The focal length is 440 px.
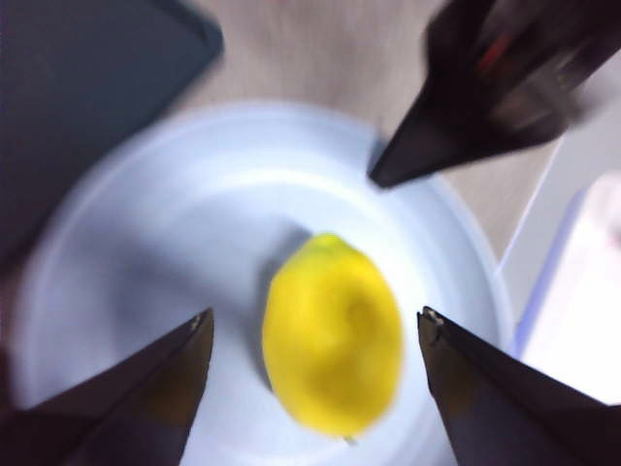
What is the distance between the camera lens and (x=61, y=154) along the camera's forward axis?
273 mm

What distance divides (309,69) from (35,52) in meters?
0.186

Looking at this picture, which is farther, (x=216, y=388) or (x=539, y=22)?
(x=216, y=388)

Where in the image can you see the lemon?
[332,335]

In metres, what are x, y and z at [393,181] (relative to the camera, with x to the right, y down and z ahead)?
(0.032, -0.022, 0.188)

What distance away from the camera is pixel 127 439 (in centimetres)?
8.2

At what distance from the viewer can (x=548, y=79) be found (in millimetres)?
152

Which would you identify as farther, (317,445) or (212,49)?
(212,49)

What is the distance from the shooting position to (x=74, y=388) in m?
0.087

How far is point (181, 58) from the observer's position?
1.022 feet

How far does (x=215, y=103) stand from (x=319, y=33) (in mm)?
105

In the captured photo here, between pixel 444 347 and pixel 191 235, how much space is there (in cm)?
19.2

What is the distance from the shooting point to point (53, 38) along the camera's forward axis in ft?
0.978

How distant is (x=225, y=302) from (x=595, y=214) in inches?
11.11

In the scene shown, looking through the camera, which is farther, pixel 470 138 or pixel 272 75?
pixel 272 75

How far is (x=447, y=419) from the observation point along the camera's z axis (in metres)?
0.113

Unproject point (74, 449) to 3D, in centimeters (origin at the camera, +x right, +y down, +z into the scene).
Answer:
(-3.7, 3.3, 6.7)

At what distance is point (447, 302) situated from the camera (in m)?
0.287
